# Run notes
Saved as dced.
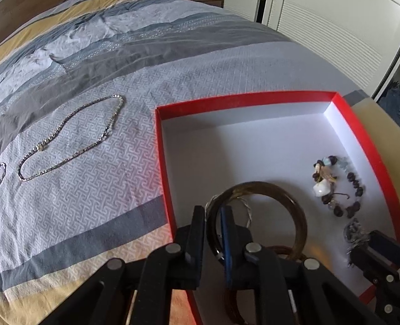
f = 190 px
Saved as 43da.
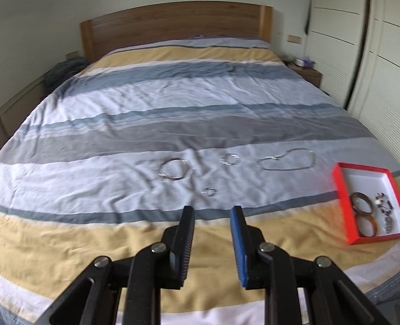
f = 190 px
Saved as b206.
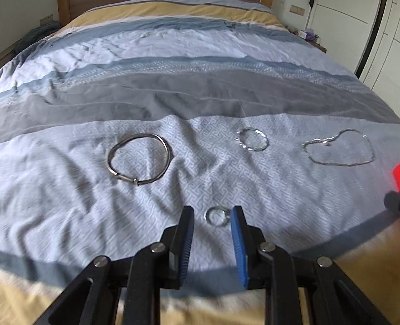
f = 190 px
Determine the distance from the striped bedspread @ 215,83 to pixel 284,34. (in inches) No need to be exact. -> 33 in.
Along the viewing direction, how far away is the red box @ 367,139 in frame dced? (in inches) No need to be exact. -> 6 in.
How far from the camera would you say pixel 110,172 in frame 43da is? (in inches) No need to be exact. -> 17 in.
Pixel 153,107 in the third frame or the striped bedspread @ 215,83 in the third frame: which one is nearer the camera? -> Pixel 153,107 in the third frame.
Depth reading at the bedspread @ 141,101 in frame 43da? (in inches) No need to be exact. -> 28 in.
